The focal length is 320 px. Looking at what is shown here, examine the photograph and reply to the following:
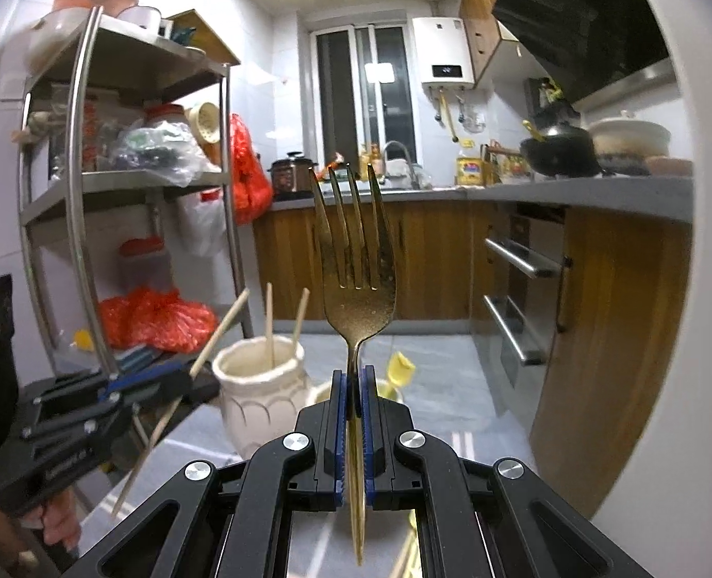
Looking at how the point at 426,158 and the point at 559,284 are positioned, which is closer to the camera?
the point at 559,284

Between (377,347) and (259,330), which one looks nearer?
(377,347)

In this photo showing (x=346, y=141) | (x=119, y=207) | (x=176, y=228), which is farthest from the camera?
(x=346, y=141)

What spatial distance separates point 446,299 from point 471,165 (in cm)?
81.9

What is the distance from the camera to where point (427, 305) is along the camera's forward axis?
1693 millimetres

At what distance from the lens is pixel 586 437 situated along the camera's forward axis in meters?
0.371

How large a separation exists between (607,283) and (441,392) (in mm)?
971

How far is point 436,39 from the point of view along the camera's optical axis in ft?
5.148

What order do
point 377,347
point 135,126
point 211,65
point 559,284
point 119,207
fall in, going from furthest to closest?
point 377,347 > point 119,207 > point 211,65 > point 135,126 > point 559,284

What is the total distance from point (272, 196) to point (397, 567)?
5.666ft

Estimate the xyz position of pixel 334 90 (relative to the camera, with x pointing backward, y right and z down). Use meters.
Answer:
(-2.079, -0.163, -1.512)

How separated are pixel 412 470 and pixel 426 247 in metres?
1.597

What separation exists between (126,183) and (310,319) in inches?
56.15

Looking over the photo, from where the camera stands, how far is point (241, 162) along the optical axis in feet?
4.600

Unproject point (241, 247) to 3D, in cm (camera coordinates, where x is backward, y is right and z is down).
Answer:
(-166.5, -62.9, -23.2)

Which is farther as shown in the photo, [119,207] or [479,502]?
[119,207]

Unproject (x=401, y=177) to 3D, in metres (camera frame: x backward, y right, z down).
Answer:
(-1.927, 0.288, -0.713)

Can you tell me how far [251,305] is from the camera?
5.710ft

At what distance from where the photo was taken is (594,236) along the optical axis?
1.283 ft

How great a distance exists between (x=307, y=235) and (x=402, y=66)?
1.538 meters

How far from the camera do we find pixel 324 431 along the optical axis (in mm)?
84

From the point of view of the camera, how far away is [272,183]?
5.772 feet

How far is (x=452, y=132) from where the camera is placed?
188.5cm
